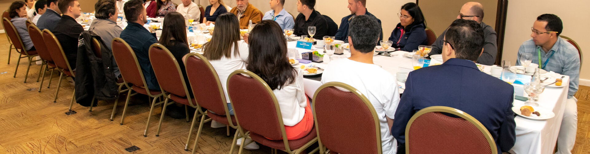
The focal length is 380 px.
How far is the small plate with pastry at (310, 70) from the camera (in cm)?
263.2
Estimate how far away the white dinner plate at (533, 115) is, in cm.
179.3
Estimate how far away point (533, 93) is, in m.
1.941
